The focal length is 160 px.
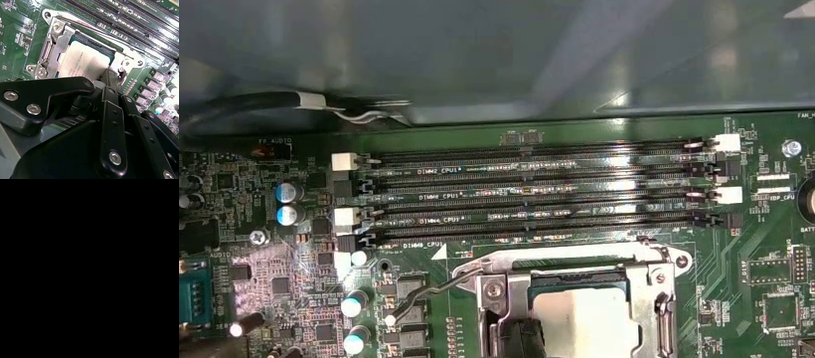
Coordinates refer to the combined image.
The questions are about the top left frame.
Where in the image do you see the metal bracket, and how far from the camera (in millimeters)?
(50, 45), 147 millimeters

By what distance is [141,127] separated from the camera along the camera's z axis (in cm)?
9.2

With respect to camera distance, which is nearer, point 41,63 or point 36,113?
point 36,113

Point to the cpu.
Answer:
(80, 59)

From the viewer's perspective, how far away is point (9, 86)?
3.14 inches

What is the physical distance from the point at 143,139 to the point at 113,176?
0.031 meters

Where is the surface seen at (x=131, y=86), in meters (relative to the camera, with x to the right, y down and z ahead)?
(0.044, -0.004, 0.166)

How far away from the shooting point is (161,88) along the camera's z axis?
0.538 feet

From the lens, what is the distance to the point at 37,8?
5.47 inches

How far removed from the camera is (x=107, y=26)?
0.455ft

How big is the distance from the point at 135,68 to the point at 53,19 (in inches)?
3.47

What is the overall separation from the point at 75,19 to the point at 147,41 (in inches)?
2.64

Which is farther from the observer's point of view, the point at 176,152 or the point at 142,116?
the point at 142,116

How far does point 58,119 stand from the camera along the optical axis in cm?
10.5

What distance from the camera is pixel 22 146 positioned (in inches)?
2.71

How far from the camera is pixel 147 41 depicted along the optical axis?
141 millimetres

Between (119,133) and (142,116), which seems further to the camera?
(142,116)

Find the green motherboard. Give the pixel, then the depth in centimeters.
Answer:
(6,43), 15.6 centimeters

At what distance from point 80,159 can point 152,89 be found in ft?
0.398

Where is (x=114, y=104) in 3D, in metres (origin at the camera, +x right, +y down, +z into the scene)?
(0.017, 0.010, 0.107)
